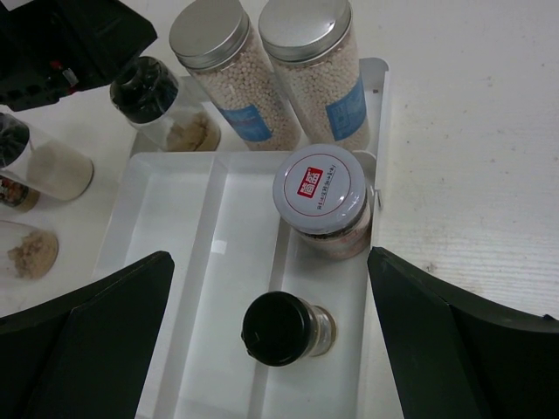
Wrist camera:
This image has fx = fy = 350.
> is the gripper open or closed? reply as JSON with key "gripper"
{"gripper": "open"}
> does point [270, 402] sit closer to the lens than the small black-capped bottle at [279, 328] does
no
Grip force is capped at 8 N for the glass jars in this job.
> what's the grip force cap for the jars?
8 N
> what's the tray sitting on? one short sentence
The tray is on a whitish tabletop.
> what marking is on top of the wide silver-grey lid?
red square with white characters
